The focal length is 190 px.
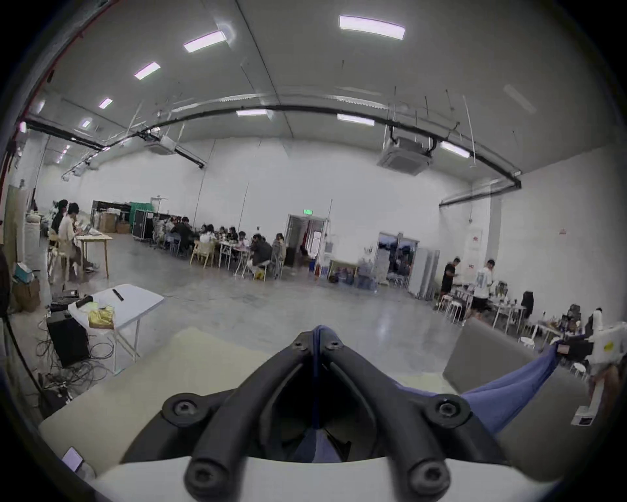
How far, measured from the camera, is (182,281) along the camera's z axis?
3139 millimetres

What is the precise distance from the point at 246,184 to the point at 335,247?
4341 millimetres

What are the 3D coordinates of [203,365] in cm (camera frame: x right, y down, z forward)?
(-62.7, 64.9, 80.9)

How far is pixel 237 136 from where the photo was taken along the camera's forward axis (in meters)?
6.68

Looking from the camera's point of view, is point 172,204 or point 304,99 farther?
point 172,204

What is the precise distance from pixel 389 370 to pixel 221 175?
8466 millimetres

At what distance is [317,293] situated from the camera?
4.61m

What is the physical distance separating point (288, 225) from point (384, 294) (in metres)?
4.26

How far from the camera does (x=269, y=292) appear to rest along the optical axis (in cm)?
384.0

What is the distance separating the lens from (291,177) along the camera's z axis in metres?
6.77

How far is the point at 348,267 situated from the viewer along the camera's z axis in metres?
6.34

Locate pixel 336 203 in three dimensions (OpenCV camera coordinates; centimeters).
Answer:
(84.4, -179.7, 670.7)

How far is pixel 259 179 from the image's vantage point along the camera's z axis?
6.84 metres

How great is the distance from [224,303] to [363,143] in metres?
6.87

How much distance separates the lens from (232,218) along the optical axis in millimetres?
6973

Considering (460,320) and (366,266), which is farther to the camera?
(366,266)

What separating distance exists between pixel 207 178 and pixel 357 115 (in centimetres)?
697.6

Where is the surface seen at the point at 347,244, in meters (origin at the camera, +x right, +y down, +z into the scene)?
(1.252, -0.268, 6.724)

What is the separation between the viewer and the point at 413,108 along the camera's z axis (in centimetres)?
341.1

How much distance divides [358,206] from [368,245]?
4.853 feet
